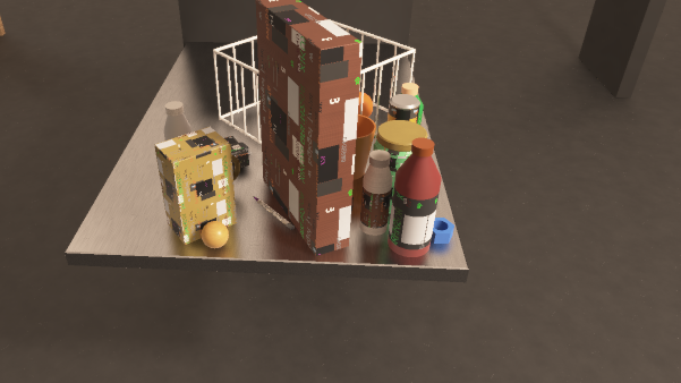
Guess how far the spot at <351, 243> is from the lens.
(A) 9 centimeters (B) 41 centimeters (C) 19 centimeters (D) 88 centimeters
(D) 88 centimeters
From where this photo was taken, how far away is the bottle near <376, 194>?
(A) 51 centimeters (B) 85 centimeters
(B) 85 centimeters
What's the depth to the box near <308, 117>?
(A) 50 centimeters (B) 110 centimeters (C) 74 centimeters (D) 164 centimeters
(C) 74 centimeters
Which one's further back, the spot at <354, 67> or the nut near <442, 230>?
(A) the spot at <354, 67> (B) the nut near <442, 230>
(B) the nut near <442, 230>
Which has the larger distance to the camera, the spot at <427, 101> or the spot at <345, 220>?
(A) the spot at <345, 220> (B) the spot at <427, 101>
(B) the spot at <427, 101>
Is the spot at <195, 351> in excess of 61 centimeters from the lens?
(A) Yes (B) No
(A) Yes
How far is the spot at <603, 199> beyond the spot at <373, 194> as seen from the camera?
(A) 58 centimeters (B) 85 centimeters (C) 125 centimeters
(C) 125 centimeters
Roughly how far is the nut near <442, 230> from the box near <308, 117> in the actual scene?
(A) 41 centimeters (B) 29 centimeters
(B) 29 centimeters
